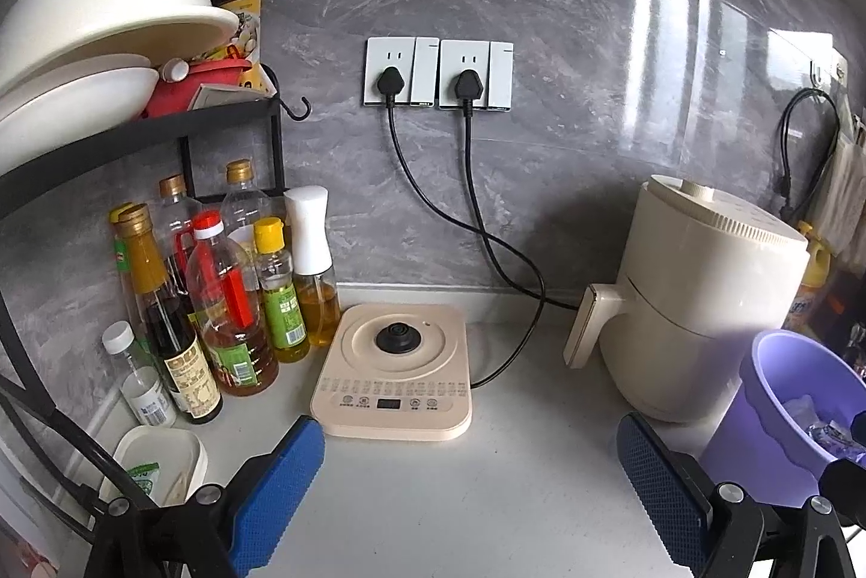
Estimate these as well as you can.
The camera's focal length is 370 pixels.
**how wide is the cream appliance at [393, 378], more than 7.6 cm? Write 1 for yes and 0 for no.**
1

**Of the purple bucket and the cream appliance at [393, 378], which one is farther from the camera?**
cream appliance

